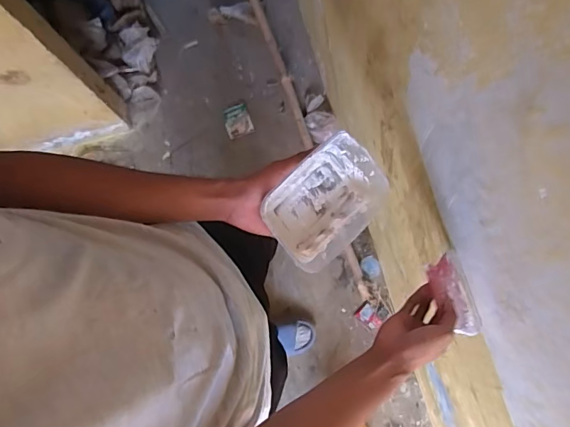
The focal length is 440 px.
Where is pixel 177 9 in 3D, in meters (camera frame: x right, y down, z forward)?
(-0.394, -0.756, 1.653)

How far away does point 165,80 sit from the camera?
5.392 ft

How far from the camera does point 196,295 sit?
17.43 inches

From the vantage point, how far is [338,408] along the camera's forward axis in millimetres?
468

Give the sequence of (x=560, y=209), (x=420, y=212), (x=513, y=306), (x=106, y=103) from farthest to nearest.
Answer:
(x=106, y=103) > (x=420, y=212) > (x=513, y=306) > (x=560, y=209)

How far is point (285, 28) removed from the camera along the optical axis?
5.594ft

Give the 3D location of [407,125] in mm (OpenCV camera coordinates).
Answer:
(205, -148, 723)

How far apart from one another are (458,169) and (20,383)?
50.1cm

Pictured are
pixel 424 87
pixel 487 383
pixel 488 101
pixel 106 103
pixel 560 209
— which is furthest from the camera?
pixel 106 103

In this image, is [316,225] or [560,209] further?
[316,225]

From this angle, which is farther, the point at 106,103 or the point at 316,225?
the point at 106,103

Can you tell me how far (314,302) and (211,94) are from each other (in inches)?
32.91

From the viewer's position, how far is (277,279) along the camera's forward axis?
1456 mm

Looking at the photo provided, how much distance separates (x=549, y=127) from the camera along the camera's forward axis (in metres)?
0.335

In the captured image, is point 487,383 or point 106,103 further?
point 106,103

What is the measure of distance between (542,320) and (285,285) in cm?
104.4

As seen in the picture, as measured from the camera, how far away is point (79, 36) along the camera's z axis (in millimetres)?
1571

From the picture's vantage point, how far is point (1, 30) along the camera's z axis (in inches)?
41.61

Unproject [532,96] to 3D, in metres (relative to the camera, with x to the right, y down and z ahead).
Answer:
(0.204, -0.097, 0.348)

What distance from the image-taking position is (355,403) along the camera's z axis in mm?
472

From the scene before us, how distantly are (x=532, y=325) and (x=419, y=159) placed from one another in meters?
0.321

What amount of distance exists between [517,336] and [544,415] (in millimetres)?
94

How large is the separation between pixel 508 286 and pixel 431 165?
0.719ft
